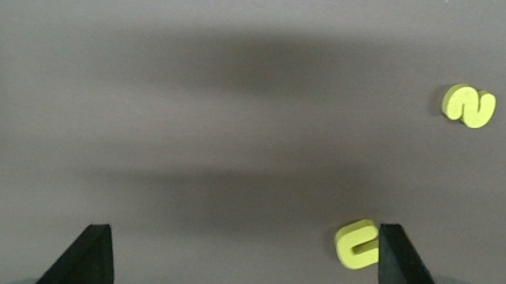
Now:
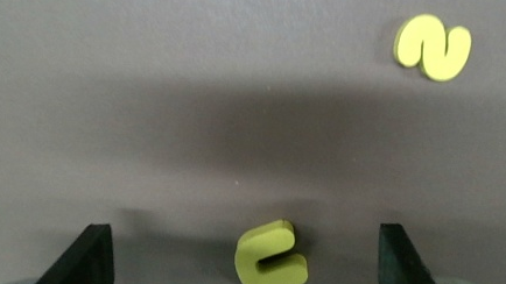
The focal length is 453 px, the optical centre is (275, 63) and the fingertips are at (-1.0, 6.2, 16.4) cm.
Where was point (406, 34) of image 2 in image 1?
[452, 99]
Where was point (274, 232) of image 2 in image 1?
[363, 228]
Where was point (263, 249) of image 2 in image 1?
[355, 240]
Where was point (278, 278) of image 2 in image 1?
[364, 257]
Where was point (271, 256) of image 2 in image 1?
[358, 243]
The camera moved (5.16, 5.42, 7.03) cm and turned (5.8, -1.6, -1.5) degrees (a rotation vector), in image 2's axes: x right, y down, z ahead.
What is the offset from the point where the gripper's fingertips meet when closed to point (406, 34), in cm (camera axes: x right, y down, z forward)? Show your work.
Same point in image 1: (452, 99)
Lens distortion: small
With the camera's turn undone = (452, 99) rotated by (-5.8, 1.6, 1.5) degrees = (468, 151)
Parallax in y = 151 − 34 = 117 px
Pixels from centre = 151 − 63 = 88 px
Depth = (focal length × move down − pixels from centre × move ahead) ÷ parallax = (453 × 5.42 − 88 × 7.03) ÷ 117 = (2455.26 − 618.64) ÷ 117 = 1836.62 ÷ 117 = 15.7 cm
Right of the camera = (x − centre x) × depth ÷ focal length = (406 − 275) × 15.7 ÷ 453 = 4.5 cm
Down from the camera = (y − centre y) × depth ÷ focal length = (34 − 63) × 15.7 ÷ 453 = -1.0 cm
Offset = (right, down, depth) − fingertips = (4.5, -1.0, 15.7) − (-1.0, 6.2, 16.4) = (5.5, -7.2, -0.7) cm
Between the fingers? no
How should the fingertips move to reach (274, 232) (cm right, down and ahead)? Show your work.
Same point in image 1: (363, 228)
Lens distortion: small
With the camera's turn undone = (363, 228) rotated by (-5.8, 1.6, 1.5) degrees = (375, 286)
Parallax in x = 375 − 274 = 101 px
Pixels from centre = 375 − 275 = 100 px
Depth = (focal length × move right − pixels from centre × move ahead) ÷ parallax = (453 × 5.16 − 100 × 7.03) ÷ 101 = (2337.48 − 703) ÷ 101 = 1634.48 ÷ 101 = 16.2 cm
Right of the camera = (x − centre x) × depth ÷ focal length = (274 − 275) × 16.2 ÷ 453 = 0.0 cm
Down from the camera = (y − centre y) × depth ÷ focal length = (232 − 63) × 16.2 ÷ 453 = 6.0 cm
Offset = (right, down, depth) − fingertips = (0.0, 6.0, 16.2) − (-1.0, 6.2, 16.4) = (1.0, -0.2, -0.2) cm
Between the fingers? yes
